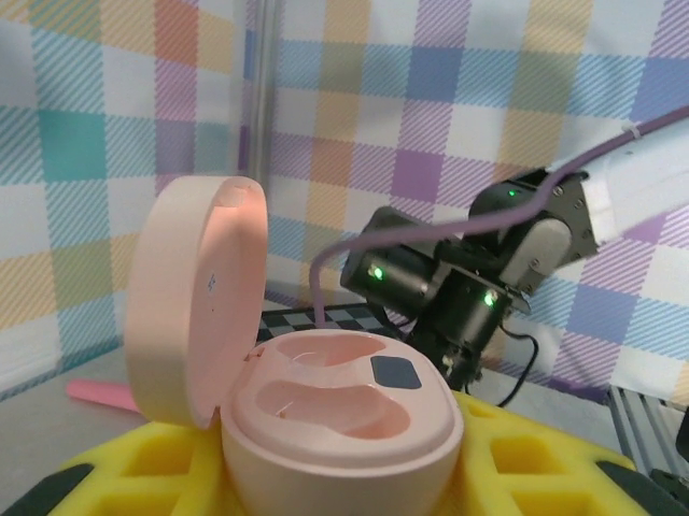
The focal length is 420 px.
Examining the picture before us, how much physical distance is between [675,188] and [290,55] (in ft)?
2.387

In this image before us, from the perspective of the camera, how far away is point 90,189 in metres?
0.581

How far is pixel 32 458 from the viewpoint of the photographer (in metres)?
0.433

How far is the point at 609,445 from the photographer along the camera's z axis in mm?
563

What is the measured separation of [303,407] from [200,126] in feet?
2.512

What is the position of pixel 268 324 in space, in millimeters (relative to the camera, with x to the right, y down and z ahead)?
(-114, 106, 692)

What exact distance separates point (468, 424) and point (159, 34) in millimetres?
724

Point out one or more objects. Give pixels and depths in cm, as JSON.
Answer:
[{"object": "pink charging case", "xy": [345, 420], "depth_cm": 6.4}]

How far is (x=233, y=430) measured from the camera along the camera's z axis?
0.059 m

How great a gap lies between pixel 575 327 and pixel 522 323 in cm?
8.4

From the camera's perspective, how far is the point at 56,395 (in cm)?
52.9

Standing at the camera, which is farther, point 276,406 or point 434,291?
point 434,291

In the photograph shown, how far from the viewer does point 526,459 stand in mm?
67

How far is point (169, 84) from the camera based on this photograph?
2.175 ft

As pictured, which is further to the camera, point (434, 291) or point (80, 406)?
point (80, 406)

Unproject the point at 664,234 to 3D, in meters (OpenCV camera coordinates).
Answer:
(0.502, -0.038, 0.644)

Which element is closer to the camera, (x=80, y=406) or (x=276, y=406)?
(x=276, y=406)

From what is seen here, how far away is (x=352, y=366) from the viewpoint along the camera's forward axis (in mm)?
80
